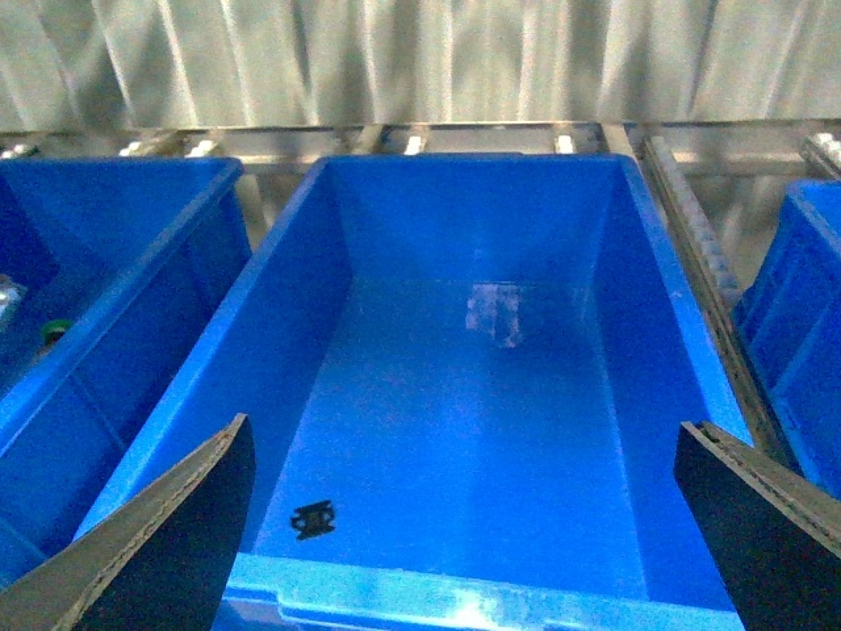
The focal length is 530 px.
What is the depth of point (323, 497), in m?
0.465
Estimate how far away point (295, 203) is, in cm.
56.2
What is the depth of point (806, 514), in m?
0.072
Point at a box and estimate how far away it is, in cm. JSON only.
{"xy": [473, 396], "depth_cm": 56.0}
